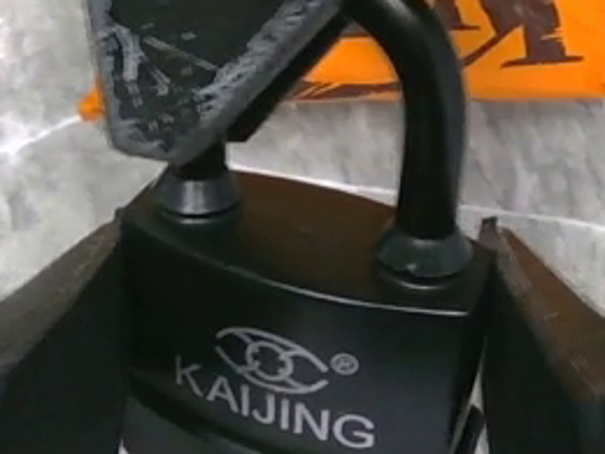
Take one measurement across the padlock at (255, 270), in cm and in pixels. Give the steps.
Physical size ≈ 5.1 cm
Endpoints: (126, 270), (489, 270)
Size in the image = 489 − 126 = 363 px
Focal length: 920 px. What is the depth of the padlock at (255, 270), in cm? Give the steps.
Distance from the camera = focal length × physical size / size in the image = 920 × 5.1 / 363 = 12.9 cm
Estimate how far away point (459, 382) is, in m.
0.121
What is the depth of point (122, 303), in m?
0.131
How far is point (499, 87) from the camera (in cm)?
28.4
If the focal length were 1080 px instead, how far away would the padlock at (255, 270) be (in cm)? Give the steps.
Distance from the camera = focal length × physical size / size in the image = 1080 × 5.1 / 363 = 15.2 cm
